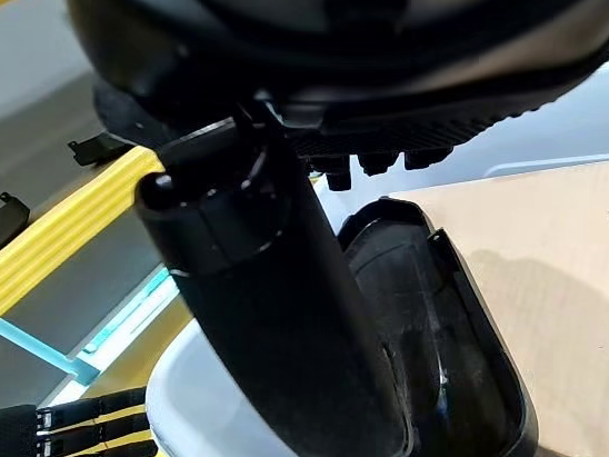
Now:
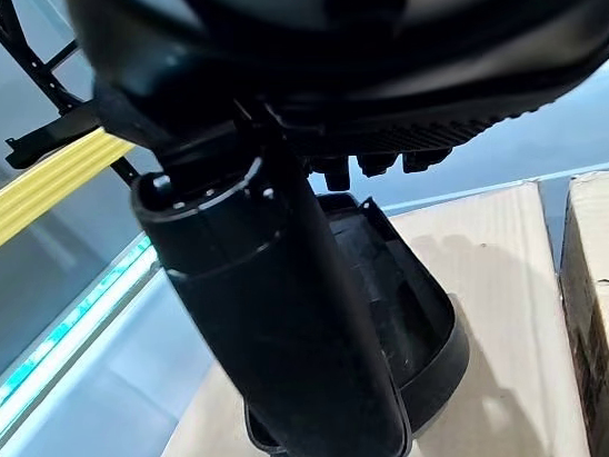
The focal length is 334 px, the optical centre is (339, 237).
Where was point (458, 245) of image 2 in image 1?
[580, 210]
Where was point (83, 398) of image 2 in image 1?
hidden
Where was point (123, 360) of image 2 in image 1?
hidden
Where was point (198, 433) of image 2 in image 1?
hidden
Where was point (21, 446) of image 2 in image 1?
hidden
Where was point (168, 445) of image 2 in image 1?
hidden
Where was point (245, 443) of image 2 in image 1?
hidden
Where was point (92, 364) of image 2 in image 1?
hidden
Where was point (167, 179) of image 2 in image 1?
on the gripper
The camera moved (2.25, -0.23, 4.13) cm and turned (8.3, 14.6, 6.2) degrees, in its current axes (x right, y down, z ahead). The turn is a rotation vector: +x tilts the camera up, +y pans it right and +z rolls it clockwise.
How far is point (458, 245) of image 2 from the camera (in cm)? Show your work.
Match in image 1: (580, 210)
Lens distortion: small
Corrected for the turn = (580, 210) rotated by (-8.3, -14.6, -6.2) degrees = (467, 241)
Shift in x = 467 - 458 = 9 px, too small to triangulate
Estimated depth ≈ 28.4 cm
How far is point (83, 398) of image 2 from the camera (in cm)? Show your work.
Match in image 1: hidden, so can't triangulate
Estimated depth ≈ 24.4 cm
